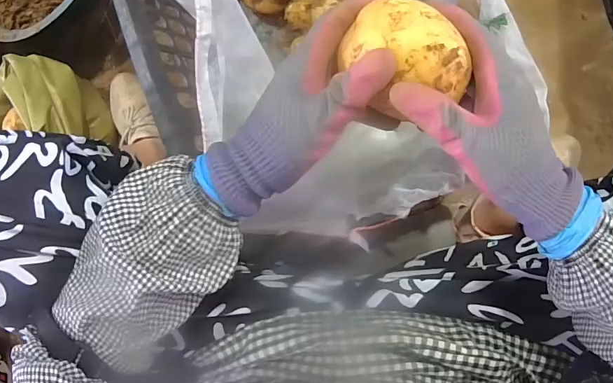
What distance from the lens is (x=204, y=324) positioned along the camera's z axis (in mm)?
374

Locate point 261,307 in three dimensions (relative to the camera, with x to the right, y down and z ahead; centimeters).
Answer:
(-4.1, 10.2, 37.3)

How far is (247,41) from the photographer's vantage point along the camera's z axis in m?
0.491

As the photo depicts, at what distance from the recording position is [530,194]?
9.61 inches

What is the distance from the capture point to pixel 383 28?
238 millimetres

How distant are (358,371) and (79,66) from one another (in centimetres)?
69.7

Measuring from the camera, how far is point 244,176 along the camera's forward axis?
263 millimetres

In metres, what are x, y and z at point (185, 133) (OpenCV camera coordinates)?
(-0.124, -0.057, 0.427)

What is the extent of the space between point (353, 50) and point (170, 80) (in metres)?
0.255

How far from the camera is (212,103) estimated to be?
1.406 ft

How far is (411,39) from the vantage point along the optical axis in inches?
9.18

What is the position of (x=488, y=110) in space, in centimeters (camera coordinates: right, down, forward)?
(10.7, -4.7, 23.7)

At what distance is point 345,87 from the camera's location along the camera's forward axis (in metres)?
0.240

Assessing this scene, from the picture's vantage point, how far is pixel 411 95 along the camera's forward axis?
0.235 meters
